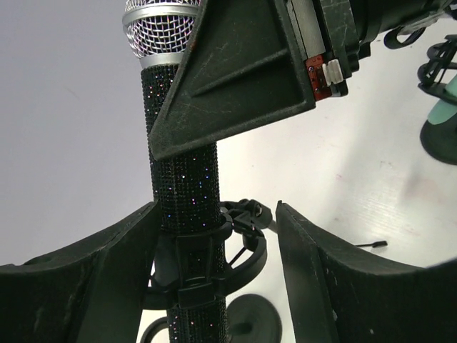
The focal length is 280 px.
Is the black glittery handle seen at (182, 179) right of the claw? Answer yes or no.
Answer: No.
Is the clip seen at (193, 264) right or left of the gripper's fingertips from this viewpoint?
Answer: Left.
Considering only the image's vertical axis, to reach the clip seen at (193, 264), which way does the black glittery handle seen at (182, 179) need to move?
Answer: Down.
